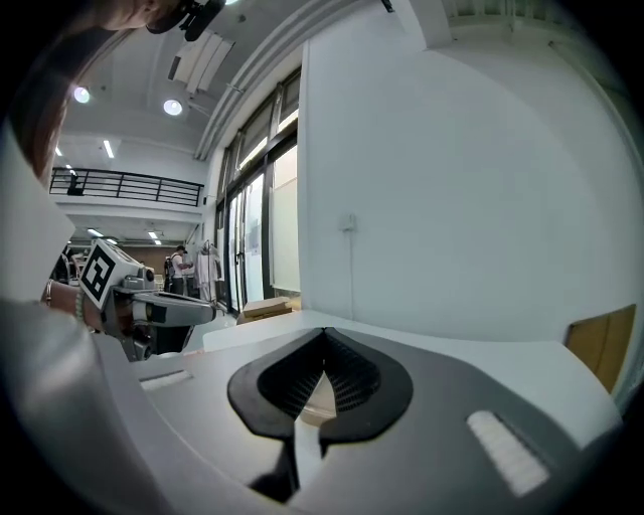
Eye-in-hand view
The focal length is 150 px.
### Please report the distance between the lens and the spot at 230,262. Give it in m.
2.780 meters

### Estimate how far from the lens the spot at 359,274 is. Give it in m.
0.756 meters

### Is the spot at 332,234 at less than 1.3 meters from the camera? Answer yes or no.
Yes

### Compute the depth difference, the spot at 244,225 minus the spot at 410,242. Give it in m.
1.790 meters

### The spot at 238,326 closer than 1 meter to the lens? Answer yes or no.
Yes

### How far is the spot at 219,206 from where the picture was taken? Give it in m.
3.447 meters

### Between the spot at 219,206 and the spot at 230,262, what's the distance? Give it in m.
1.778 meters

